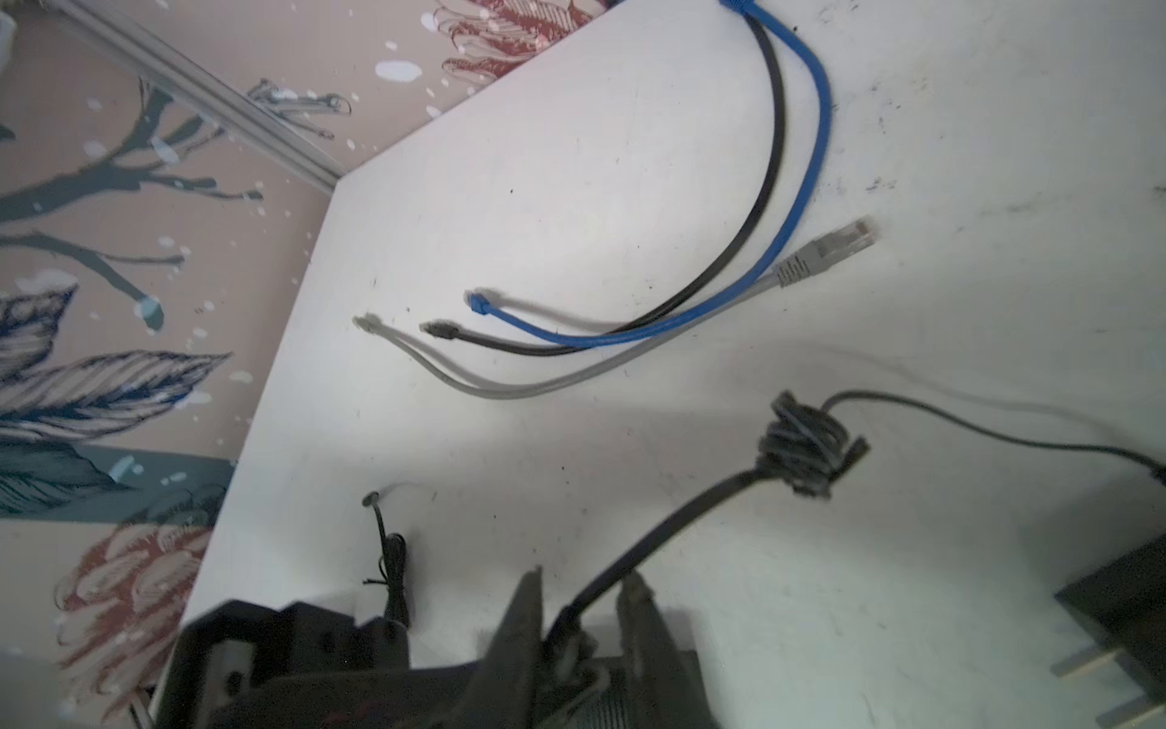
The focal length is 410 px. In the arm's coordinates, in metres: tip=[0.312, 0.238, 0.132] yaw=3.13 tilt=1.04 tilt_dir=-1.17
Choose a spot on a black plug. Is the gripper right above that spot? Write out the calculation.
Black plug: pixel (567, 632)
Spot straight below the gripper: (725, 578)
Offset right in the picture ≈ -0.004 m
Offset up in the picture ≈ -0.008 m
Picture right, in the arm's axes = (cos(yaw), sin(yaw)) = (cos(3.13), sin(3.13)) = (-1.000, 0.012)
Picture up, in the arm's axes = (-sin(yaw), cos(yaw)) = (-0.012, -1.000)
Move = offset right × picture right + offset up × picture up = -0.004 × (-1.000, 0.012) + (-0.008) × (-0.012, -1.000) = (0.004, 0.008) m
New position = tip + move = (0.312, 0.238) + (0.004, 0.008) = (0.316, 0.246) m
Distance to move = √(0.004² + 0.008²) = 0.009 m
Lined up (within 0.02 m)? 0.009 < 0.02, so yes
